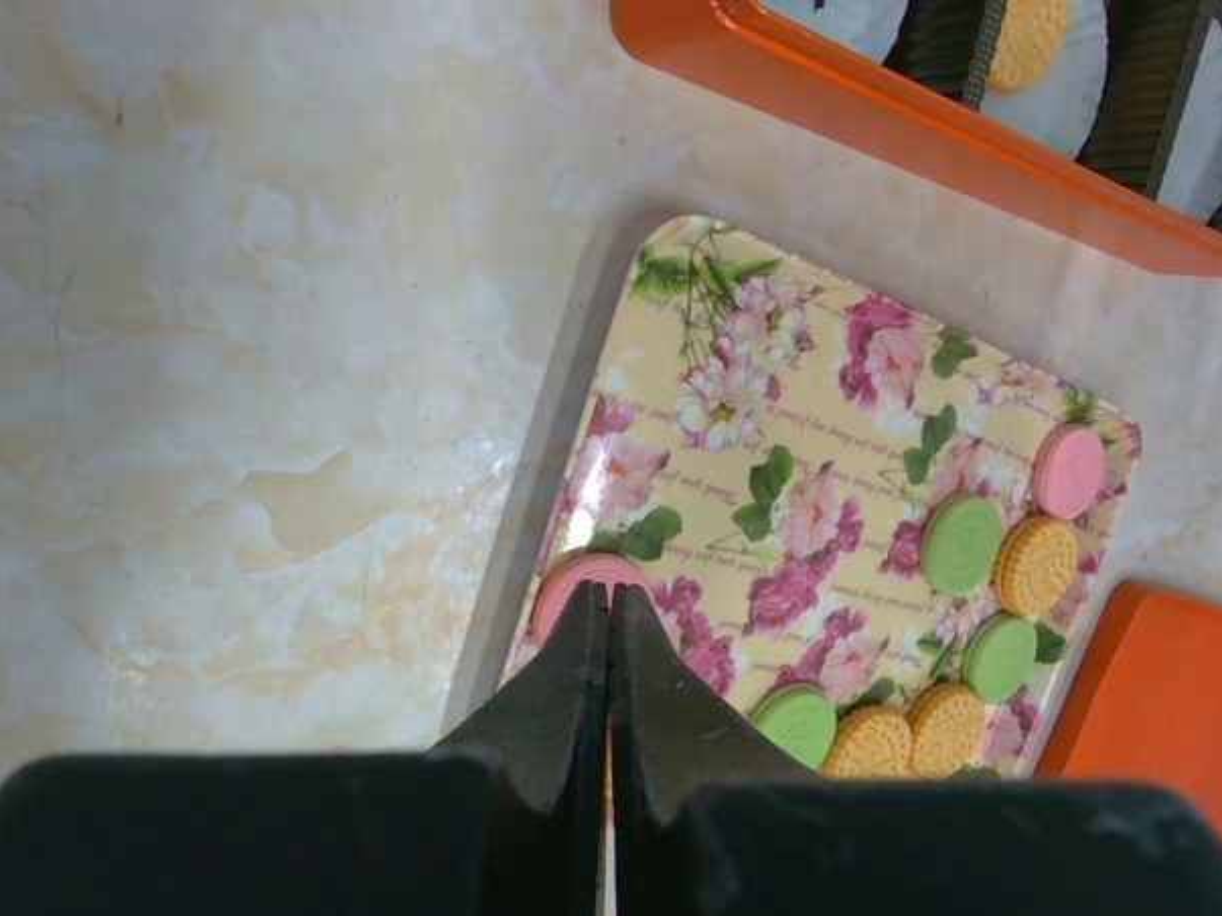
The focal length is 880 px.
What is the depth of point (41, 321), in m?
0.212
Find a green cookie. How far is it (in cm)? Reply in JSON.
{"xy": [963, 536], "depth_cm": 37.7}
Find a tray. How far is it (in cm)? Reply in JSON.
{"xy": [795, 410], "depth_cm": 32.5}
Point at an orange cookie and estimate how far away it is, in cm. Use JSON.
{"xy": [872, 738], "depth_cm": 37.8}
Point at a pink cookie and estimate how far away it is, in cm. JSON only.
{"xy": [1071, 461], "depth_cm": 40.4}
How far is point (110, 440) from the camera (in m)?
0.226
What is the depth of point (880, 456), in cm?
35.1
